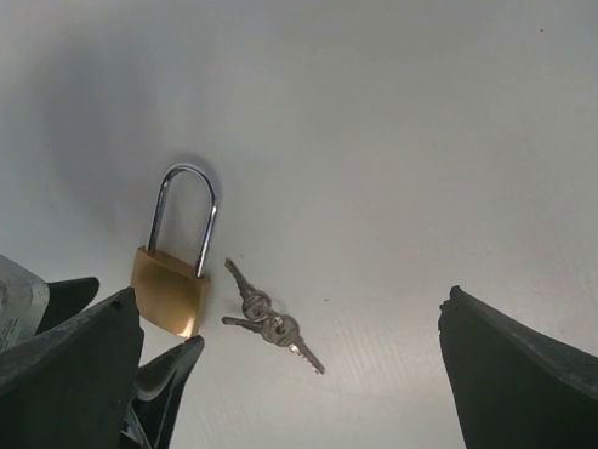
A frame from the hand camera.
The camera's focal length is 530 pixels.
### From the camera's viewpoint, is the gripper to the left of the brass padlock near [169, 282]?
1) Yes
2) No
2)

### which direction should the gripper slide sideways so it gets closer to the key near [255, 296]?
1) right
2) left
2)

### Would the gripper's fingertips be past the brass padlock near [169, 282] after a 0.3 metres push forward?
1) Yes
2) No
1)

